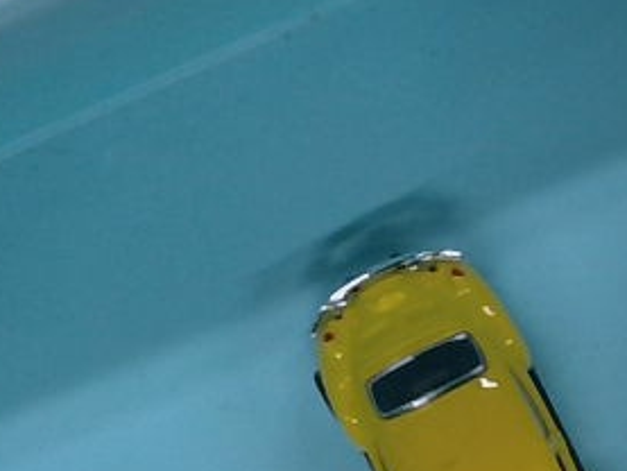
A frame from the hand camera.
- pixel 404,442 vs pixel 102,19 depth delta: 4.8 cm
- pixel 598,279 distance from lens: 25.4 cm
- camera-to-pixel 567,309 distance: 25.5 cm
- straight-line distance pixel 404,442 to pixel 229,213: 6.9 cm
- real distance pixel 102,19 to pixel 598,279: 13.6 cm
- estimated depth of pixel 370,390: 23.0 cm
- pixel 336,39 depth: 24.5 cm
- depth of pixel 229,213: 25.2 cm
